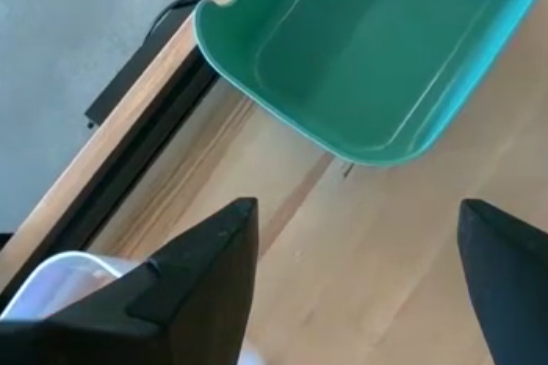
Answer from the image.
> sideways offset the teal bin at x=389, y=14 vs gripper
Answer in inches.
Roughly 1.4 in right for the teal bin at x=389, y=14.
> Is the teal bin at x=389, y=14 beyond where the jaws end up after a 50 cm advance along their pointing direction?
No.
